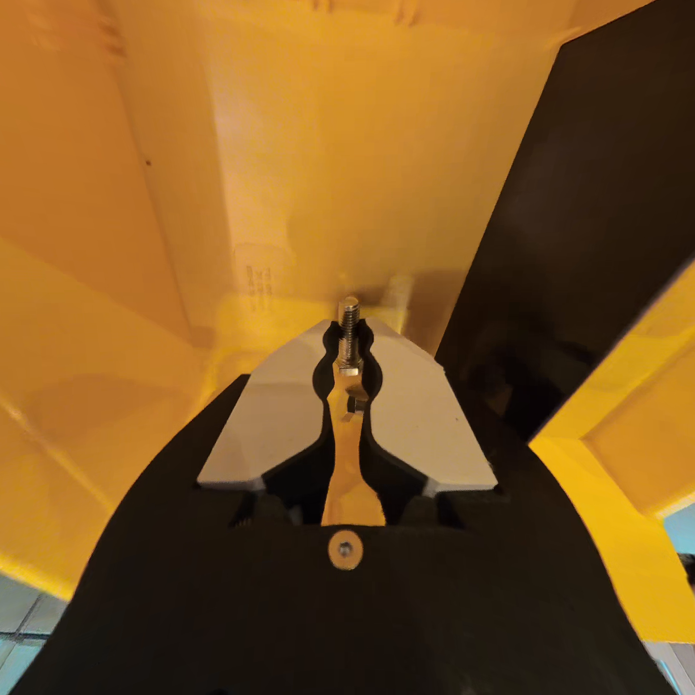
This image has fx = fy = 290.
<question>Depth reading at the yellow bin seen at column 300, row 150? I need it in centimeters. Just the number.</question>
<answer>10.3</answer>
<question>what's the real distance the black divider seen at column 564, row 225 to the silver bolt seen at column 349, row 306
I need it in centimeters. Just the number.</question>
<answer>7.7</answer>
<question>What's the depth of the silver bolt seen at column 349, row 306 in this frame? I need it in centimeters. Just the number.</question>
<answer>12.7</answer>
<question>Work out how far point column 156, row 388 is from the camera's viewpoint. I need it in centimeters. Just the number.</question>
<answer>13.2</answer>
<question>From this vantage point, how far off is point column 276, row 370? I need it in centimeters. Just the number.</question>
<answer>9.5</answer>
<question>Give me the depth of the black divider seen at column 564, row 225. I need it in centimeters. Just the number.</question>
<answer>7.6</answer>
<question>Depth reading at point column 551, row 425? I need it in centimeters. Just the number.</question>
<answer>19.9</answer>
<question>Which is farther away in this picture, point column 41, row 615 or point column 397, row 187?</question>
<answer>point column 41, row 615</answer>
